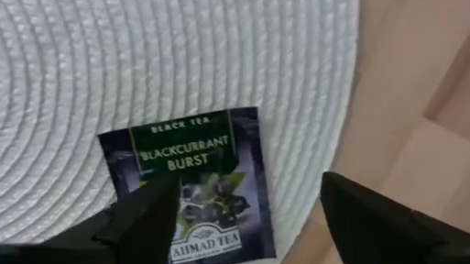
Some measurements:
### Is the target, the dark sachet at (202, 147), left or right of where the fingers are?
Easy: left.

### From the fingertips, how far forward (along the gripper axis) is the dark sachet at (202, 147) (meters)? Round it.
0.02 m ahead.

